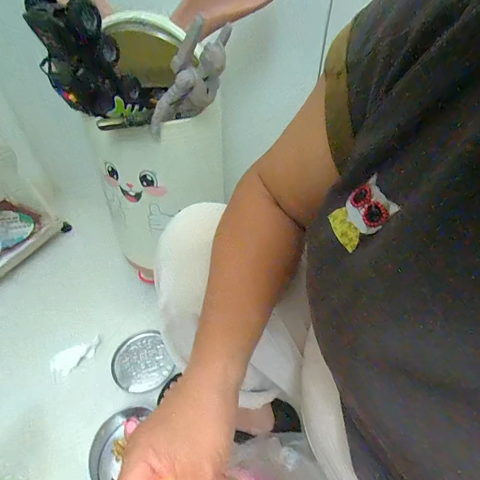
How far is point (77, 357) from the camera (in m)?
0.66
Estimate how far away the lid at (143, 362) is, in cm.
67.4
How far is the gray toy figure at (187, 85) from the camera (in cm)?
42.0
